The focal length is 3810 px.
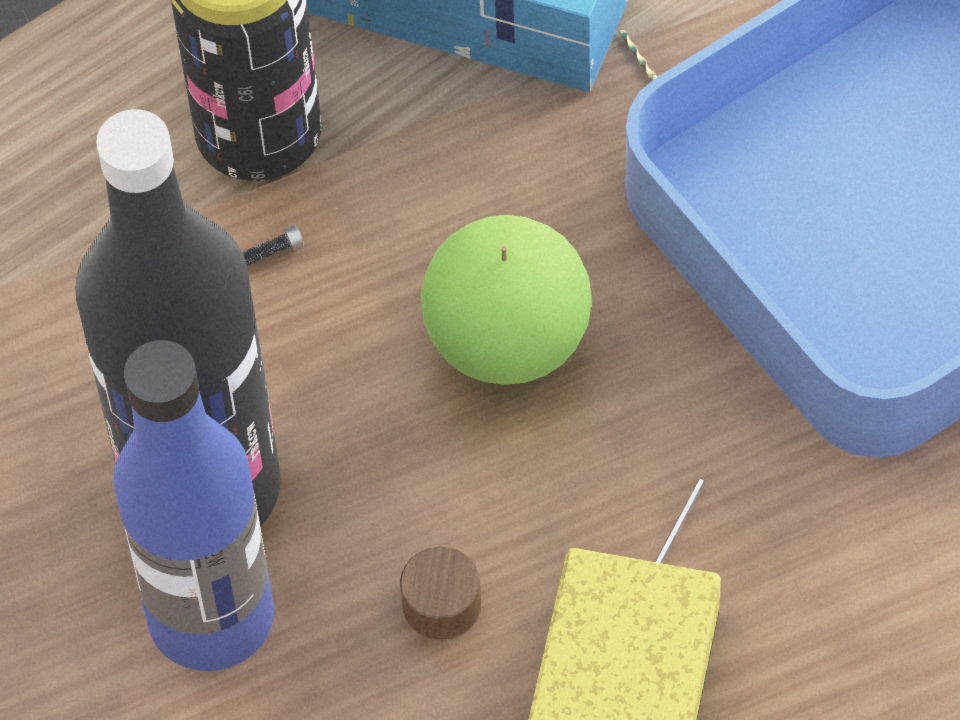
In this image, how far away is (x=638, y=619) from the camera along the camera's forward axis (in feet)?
5.713

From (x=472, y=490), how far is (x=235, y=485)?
0.191m

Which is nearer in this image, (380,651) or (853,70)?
(380,651)

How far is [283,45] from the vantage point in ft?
5.951

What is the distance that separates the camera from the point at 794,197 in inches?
74.48

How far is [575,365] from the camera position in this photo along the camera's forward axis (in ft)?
6.074

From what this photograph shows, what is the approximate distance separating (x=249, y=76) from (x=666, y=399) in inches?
10.00

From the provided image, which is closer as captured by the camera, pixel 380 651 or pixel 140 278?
pixel 140 278

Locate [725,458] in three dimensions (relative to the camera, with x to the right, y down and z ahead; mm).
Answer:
(118, 47, 1824)

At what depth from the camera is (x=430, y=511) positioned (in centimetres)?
181.4

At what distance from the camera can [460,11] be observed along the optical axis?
1.907 metres

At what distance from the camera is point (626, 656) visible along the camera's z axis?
1.732 m

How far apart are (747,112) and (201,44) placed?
11.42 inches

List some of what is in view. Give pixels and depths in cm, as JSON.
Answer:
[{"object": "bottle", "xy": [172, 297], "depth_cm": 162.7}]

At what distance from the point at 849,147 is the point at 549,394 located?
0.205 m

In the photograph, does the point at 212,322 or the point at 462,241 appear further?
the point at 462,241

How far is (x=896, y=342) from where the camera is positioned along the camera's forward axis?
184.9 cm

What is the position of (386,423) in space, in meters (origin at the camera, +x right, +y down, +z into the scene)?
(-0.045, 0.031, 1.839)
